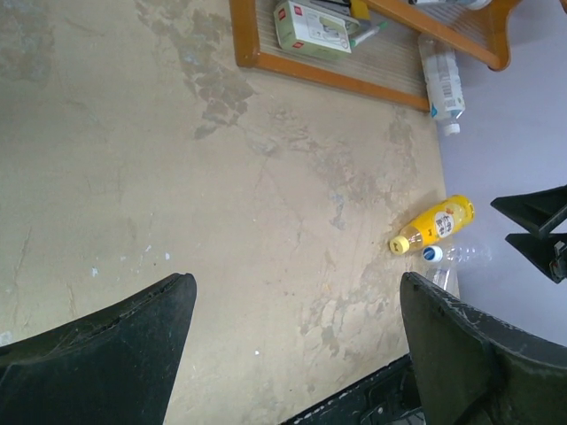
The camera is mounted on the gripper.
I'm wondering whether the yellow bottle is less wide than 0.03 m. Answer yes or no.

No.

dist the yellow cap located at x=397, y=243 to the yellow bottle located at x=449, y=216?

0.128 m.

